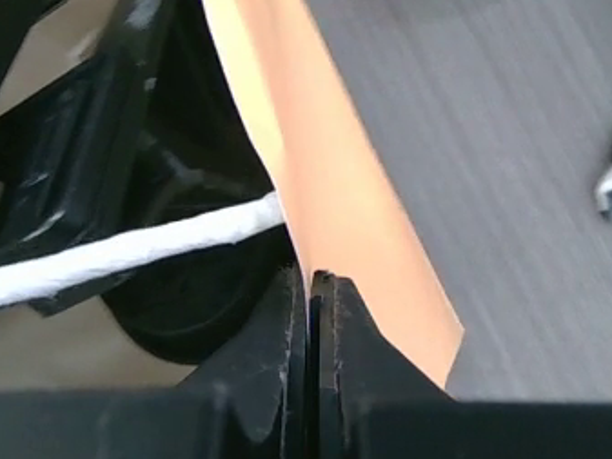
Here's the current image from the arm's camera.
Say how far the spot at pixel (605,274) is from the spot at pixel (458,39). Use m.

0.167

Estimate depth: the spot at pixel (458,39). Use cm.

42.9

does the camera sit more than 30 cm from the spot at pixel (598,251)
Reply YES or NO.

YES

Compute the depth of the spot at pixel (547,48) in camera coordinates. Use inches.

17.0

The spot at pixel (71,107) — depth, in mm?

136

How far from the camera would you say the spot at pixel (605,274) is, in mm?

413

